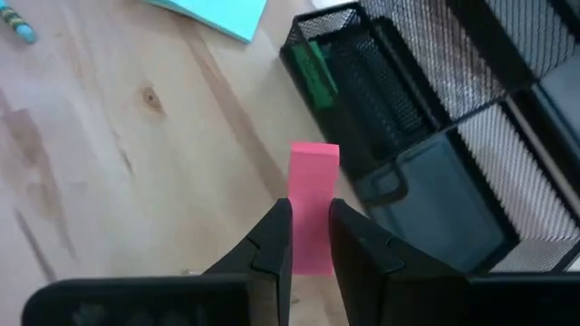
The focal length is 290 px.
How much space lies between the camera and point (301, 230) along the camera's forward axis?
10.6 cm

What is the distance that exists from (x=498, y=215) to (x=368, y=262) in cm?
21.4

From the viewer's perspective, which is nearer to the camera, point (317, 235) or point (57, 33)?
point (317, 235)

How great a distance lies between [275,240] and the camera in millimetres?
72

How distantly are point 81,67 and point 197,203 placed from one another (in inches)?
4.20

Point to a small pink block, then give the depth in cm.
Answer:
(314, 167), 10.7 cm

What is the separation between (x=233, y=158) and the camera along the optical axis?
0.184 m

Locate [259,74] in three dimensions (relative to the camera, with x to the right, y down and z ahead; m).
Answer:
(-0.021, -0.060, 0.204)

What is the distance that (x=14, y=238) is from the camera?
0.474ft

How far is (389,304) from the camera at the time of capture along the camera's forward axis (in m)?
0.060

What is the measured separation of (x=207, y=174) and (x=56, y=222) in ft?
0.260

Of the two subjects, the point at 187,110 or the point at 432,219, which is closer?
the point at 187,110

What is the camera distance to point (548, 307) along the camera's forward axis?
3.6 cm

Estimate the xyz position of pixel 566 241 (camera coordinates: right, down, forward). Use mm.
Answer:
(226, 65, 238)

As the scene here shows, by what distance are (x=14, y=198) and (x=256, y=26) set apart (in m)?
0.177

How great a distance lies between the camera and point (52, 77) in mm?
168

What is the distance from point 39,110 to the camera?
16.2 cm

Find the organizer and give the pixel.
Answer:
(435, 108)

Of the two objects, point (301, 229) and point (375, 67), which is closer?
point (301, 229)
